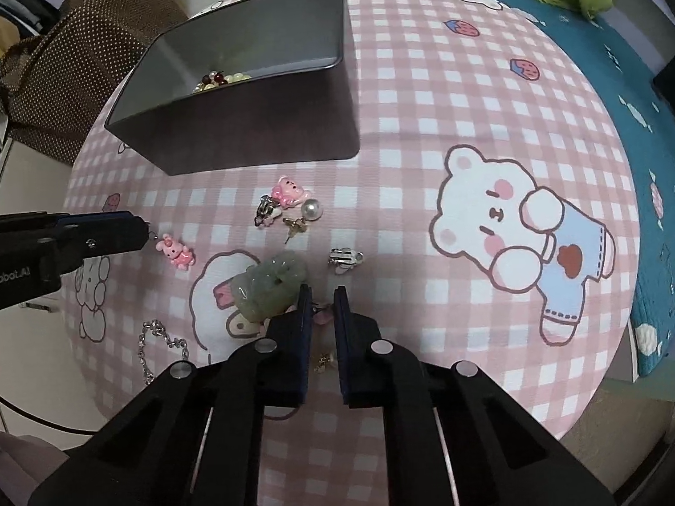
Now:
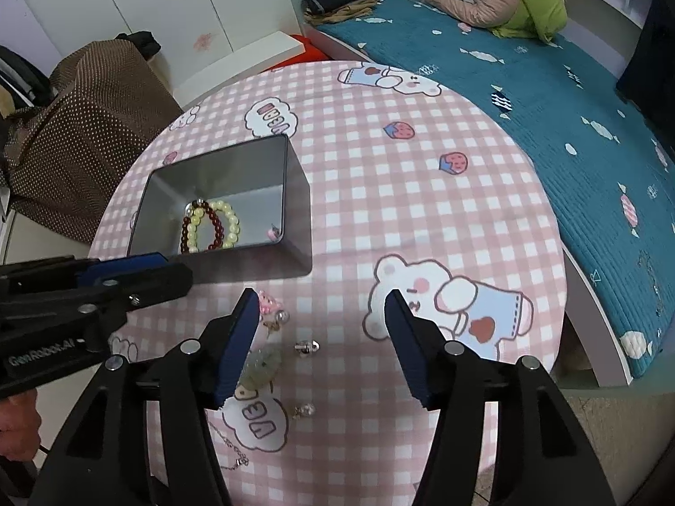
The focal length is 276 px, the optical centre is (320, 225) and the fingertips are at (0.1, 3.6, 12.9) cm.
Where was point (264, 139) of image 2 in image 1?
out of view
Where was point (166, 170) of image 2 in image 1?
[174, 32]
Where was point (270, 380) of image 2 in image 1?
[285, 307]
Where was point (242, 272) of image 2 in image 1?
[259, 149]
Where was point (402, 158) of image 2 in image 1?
[468, 51]
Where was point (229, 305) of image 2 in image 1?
[234, 196]
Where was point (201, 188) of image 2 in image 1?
[216, 64]
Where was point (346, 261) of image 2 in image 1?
[406, 145]
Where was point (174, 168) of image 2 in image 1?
[184, 29]
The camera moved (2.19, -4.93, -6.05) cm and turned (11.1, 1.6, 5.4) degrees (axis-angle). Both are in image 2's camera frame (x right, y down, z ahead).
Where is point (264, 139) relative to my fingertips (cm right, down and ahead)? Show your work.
In image 1: out of view, so can't triangulate
Depth by eye ≈ 20.6 cm
Right of the camera ≈ -4.4 cm
Down from the camera ≈ -6.7 cm
Offset = (right, down, depth) - fingertips = (-4.4, -6.7, 20.6) - (0.1, 3.6, 12.9) = (-4.5, -10.3, 7.7) cm
Between the fingers? no
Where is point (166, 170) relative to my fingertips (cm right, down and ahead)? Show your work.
In image 1: (174, 32)
Lens distortion: too large to triangulate
Depth by eye ≈ 22.6 cm
Right of the camera ≈ -14.5 cm
Down from the camera ≈ -5.2 cm
Offset = (right, down, depth) - fingertips = (-14.5, -5.2, 22.6) - (0.1, 3.6, 12.9) = (-14.6, -8.8, 9.7) cm
Between the fingers? no
